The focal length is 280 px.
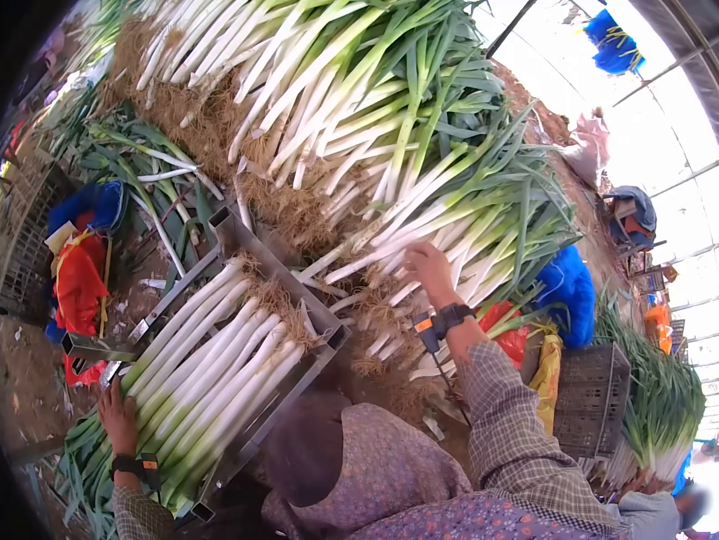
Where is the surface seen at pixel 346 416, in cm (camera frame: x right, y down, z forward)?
(-2.1, 19.0, 32.5)

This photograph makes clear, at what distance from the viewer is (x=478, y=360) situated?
347mm

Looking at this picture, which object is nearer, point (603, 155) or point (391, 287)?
point (391, 287)

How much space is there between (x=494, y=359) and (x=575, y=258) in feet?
3.351

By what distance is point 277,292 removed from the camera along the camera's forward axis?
1.589ft

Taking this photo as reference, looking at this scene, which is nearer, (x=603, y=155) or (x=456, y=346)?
(x=456, y=346)

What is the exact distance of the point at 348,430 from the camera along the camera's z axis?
0.284m

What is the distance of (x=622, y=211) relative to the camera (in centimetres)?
127.0

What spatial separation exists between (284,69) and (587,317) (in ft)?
4.509

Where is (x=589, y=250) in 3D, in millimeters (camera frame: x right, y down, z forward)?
(1462, -150, 1323)

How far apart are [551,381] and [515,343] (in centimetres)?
20.0

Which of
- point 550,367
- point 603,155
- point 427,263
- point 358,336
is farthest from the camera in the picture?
point 603,155

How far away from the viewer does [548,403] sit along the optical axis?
710 mm

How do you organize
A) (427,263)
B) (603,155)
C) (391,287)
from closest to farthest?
(427,263) < (391,287) < (603,155)

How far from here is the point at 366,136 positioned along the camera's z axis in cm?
58.9

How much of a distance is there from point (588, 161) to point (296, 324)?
2184mm

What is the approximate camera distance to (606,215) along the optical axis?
5.298 ft

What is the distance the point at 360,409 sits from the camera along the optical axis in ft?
1.136

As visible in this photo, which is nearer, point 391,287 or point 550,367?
point 391,287

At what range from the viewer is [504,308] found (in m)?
0.874

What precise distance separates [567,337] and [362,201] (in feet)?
3.354

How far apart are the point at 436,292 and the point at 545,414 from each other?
69.0 cm

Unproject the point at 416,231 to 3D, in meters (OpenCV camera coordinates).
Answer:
(0.135, -0.094, 0.651)
